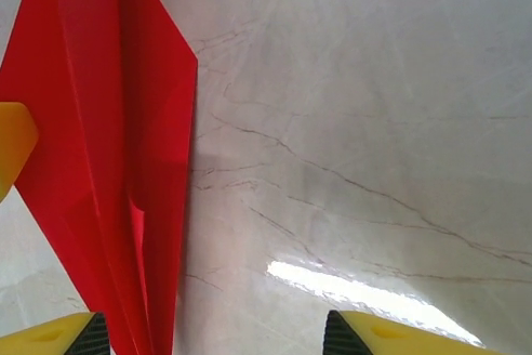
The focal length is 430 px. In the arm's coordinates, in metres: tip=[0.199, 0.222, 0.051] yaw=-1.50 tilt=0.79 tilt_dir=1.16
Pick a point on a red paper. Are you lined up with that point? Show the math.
Red paper: at (102, 184)
Spot straight below the gripper: (312, 277)
Offset right in the picture ~ -0.063 m
Offset up in the picture ~ 0.026 m
Picture right, in the arm's axes = (cos(yaw), sin(yaw)) = (cos(-1.50), sin(-1.50)) = (0.071, -0.997)
Picture up, in the arm's axes = (-sin(yaw), cos(yaw)) = (0.997, 0.071)
Move = offset right * picture right + offset up * picture up = -0.063 * (0.071, -0.997) + 0.026 * (0.997, 0.071) = (0.021, 0.065) m
New position = tip + move = (0.199, 0.222) + (0.021, 0.065) = (0.220, 0.287) m
Length of the move = sqrt(0.021**2 + 0.065**2) = 0.068 m
Lined up (within 0.02 m)? 0.068 >= 0.02, so no
